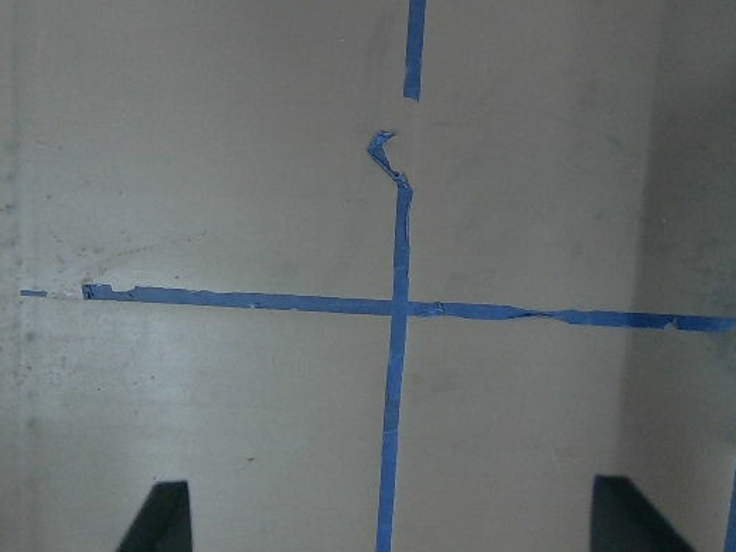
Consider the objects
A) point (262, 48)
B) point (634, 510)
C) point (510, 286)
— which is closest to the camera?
point (634, 510)

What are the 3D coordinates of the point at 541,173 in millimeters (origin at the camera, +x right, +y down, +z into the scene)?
(111, -66, 421)

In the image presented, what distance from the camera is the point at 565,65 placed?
0.410 m

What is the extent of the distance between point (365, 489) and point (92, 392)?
19.6 centimetres

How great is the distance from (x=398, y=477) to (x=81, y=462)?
0.712 ft

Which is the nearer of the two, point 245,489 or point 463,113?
point 463,113

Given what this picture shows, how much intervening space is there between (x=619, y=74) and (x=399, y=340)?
8.62 inches

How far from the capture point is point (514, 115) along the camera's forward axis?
41.4 centimetres

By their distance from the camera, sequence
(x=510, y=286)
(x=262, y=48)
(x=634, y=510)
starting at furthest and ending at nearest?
1. (x=510, y=286)
2. (x=262, y=48)
3. (x=634, y=510)

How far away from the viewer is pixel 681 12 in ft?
1.333

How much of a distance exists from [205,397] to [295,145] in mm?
178

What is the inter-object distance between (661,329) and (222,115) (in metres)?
0.317

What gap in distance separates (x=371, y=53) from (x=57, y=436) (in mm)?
331

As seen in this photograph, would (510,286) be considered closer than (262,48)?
No

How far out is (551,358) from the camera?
0.440 m

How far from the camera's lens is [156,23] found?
0.400 metres

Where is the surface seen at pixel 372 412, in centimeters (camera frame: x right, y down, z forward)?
(0.3, 9.2, 44.4)

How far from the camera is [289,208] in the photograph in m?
0.421

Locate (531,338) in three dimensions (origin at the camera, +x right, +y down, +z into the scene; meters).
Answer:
(0.108, 0.041, 0.438)

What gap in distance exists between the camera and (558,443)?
17.70 inches

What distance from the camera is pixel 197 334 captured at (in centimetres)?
43.3

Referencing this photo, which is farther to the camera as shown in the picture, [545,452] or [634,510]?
[545,452]

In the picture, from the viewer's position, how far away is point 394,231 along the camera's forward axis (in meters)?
0.425
